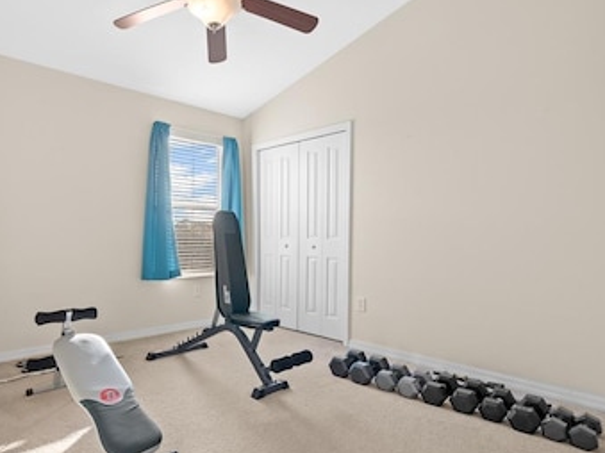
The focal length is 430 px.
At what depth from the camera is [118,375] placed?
6.50 ft

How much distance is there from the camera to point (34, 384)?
2.72m

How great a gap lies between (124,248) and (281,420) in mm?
2335

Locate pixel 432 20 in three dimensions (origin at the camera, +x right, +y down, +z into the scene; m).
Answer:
(0.94, -1.59, 3.62)

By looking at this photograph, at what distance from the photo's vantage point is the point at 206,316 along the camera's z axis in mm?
4720

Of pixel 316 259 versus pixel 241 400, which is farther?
pixel 316 259

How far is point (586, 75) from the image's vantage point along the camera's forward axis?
3027 mm

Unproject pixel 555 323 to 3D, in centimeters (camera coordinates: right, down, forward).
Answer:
(153, 62, 310)

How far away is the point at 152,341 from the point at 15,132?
2235 mm

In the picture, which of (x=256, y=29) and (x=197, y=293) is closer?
(x=256, y=29)

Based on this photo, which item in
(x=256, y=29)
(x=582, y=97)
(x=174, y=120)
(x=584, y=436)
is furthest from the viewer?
(x=174, y=120)

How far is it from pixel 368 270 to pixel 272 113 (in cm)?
206

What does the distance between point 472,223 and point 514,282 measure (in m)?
0.48

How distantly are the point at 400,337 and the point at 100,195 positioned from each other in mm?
2911

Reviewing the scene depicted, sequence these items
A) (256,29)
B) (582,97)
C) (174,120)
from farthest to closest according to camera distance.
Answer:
1. (174,120)
2. (256,29)
3. (582,97)

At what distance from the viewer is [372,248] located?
13.0 feet

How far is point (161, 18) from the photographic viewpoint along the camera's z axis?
125 inches

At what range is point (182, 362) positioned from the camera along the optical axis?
3376 millimetres

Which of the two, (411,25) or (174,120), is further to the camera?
(174,120)

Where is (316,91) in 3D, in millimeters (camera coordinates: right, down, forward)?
(77, -1324, 4384)

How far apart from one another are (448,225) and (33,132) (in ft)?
11.2

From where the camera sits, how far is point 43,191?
3.33 metres

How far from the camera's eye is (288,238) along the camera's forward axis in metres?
4.69
